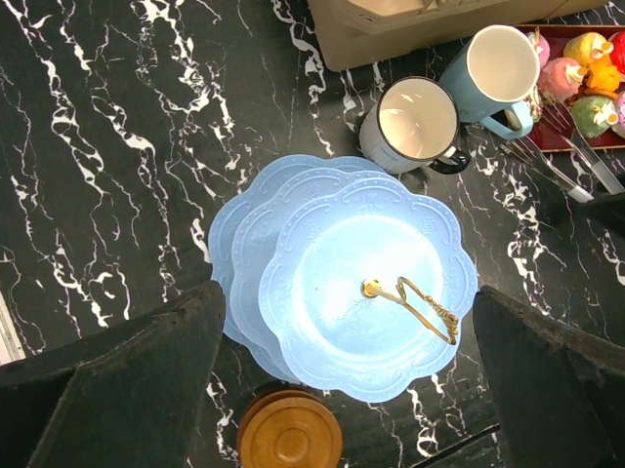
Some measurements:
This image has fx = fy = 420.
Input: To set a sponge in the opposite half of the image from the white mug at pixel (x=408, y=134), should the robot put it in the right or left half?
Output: Left.
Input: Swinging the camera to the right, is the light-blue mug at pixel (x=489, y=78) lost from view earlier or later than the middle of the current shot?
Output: Later.
